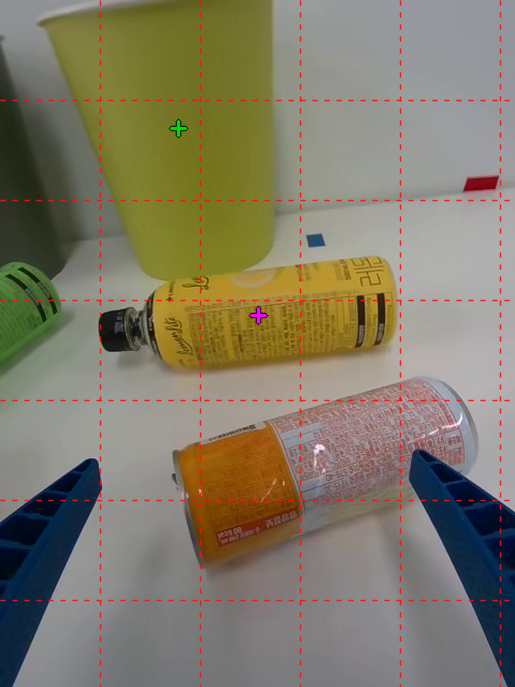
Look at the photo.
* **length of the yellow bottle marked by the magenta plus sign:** 205 mm
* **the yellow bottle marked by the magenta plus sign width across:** 70 mm
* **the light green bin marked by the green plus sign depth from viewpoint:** 345 mm
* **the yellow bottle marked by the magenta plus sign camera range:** 276 mm
